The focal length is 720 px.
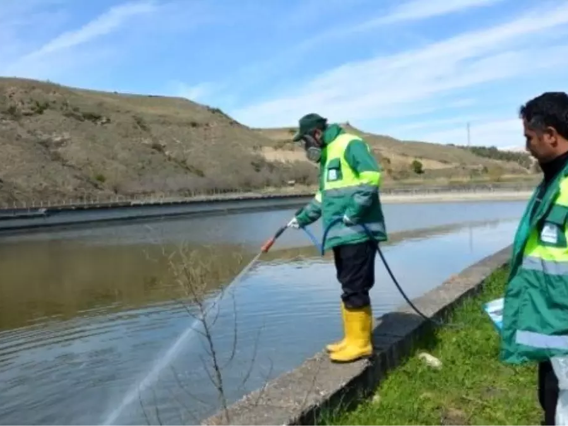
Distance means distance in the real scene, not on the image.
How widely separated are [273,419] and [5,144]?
2180 inches

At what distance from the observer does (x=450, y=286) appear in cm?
875

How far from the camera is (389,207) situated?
152ft

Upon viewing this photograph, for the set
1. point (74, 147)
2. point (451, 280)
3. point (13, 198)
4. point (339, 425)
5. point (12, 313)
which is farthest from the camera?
point (74, 147)

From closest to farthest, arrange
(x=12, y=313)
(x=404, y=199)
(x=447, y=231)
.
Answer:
1. (x=12, y=313)
2. (x=447, y=231)
3. (x=404, y=199)

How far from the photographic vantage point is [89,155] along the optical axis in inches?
2502

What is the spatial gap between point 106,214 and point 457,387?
33.7 m

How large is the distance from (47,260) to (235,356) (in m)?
13.1

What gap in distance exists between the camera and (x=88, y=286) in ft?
48.4

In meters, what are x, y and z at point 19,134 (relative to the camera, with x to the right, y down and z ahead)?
(-22.10, -6.53, 60.62)

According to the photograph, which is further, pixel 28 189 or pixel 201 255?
pixel 28 189

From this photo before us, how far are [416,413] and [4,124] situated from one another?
64.0m

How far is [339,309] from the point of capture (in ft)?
34.8

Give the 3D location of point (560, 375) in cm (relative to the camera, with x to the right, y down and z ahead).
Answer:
(104, 62, 273)

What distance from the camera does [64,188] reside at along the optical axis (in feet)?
172

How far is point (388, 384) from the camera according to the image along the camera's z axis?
5.28 metres

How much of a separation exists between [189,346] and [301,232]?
1598 centimetres

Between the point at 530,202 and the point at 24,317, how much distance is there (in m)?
10.1

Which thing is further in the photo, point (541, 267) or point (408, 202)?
point (408, 202)

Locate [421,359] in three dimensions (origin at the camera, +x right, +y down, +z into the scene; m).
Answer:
(1.12, 1.18, 5.84)

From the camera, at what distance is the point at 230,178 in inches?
2967

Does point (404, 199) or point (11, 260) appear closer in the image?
point (11, 260)

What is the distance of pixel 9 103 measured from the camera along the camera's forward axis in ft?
233
